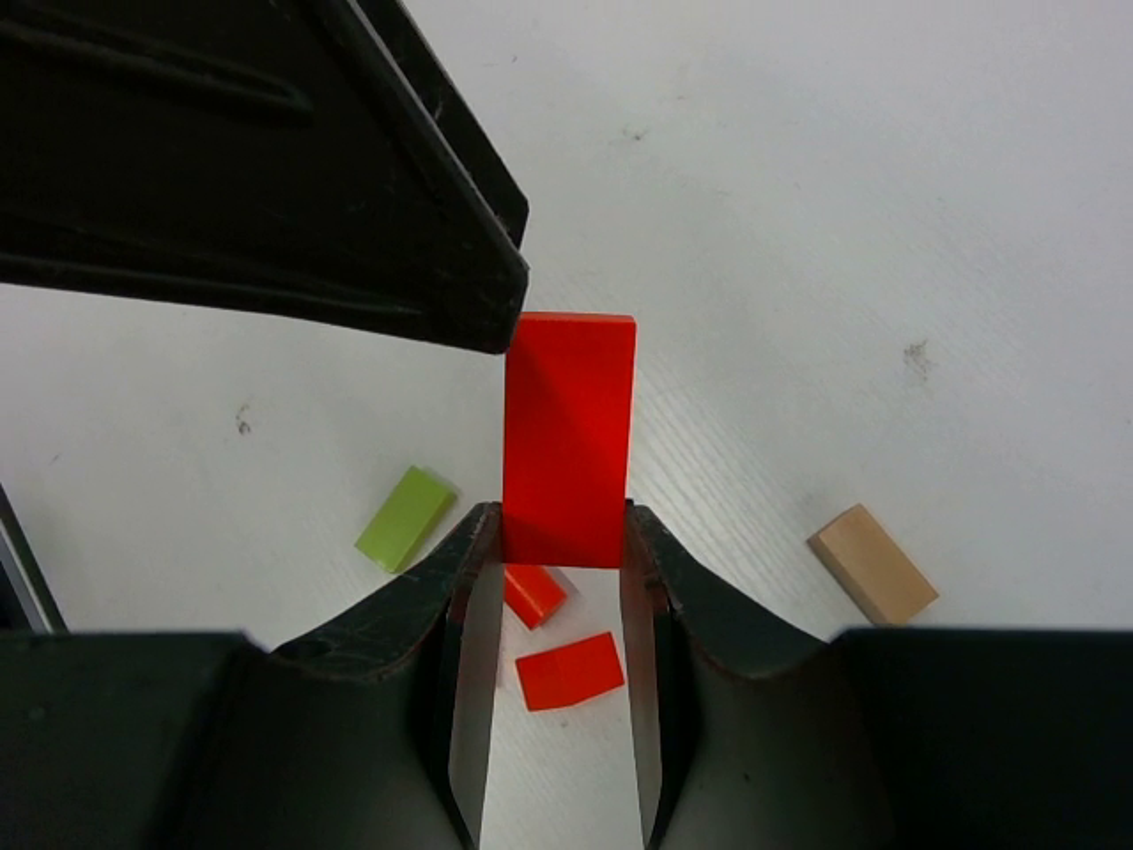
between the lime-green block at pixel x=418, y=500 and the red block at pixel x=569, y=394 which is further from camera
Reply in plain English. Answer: My answer is the lime-green block.
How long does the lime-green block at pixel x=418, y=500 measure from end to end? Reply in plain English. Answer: Roughly 5.0 centimeters.
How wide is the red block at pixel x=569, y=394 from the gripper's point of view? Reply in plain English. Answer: That'd be about 2.4 centimeters.
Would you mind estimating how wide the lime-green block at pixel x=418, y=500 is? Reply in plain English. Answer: Just about 2.7 centimeters.
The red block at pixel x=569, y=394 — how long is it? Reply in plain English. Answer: 4.9 centimeters or so.
